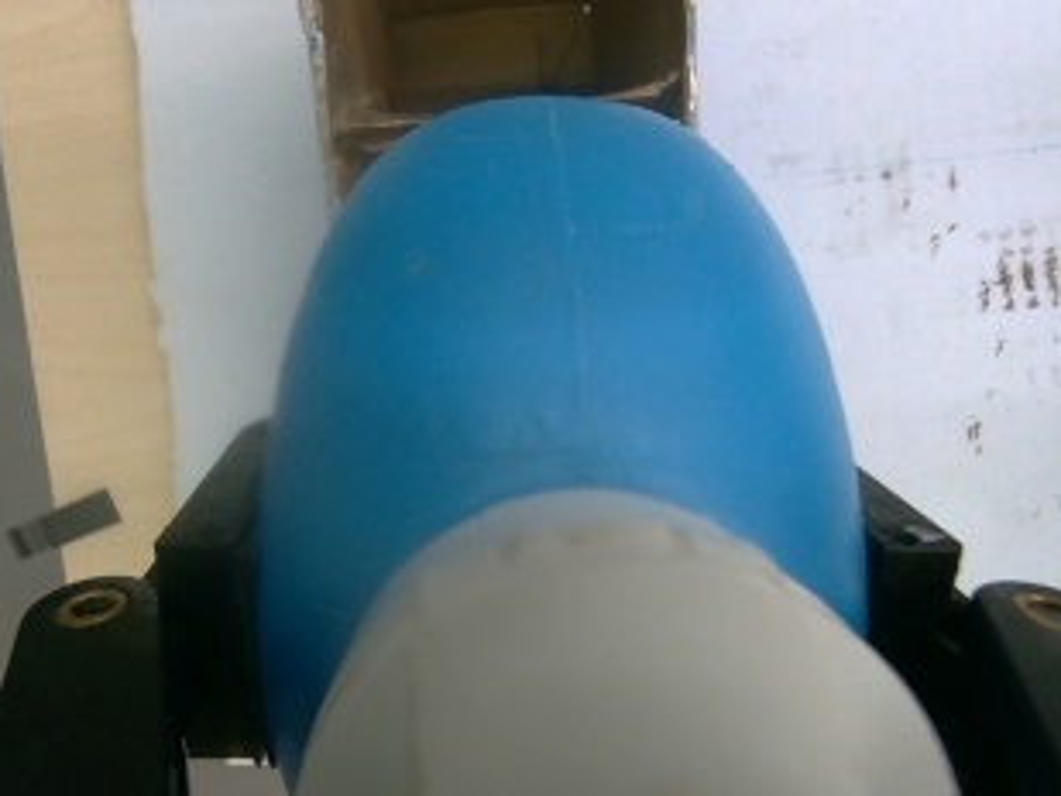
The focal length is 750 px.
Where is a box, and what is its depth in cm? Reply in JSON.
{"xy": [413, 60], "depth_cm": 36.2}
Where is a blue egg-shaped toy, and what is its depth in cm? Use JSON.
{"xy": [554, 337], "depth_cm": 8.4}
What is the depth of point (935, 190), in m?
0.362
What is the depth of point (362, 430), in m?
0.086
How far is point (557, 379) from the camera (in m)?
0.083
